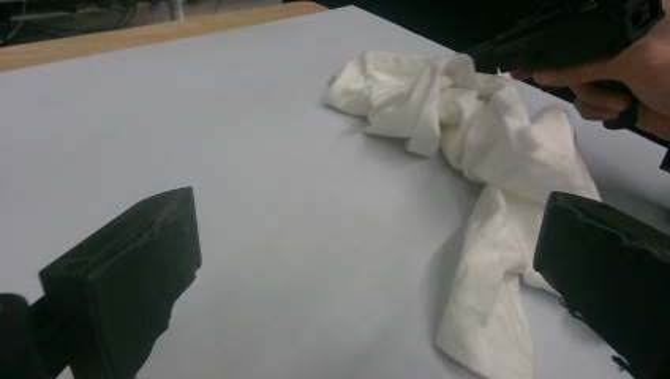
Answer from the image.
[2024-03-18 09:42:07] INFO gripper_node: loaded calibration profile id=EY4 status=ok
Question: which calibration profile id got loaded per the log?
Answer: EY4

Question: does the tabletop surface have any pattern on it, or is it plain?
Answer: It looks plain, a pale grey with no printed pattern.

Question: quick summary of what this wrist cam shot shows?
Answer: A crumpled white cloth lies on a pale tabletop between two dark gripper fingers, with a hand holding a black device at the upper right.

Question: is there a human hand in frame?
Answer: Yes, at the upper right.

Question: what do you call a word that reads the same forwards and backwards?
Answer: A palindrome.

Question: Would you say pixel [645, 168] or pixel [8, 123] is farther from the camera?
Answer: pixel [645, 168]

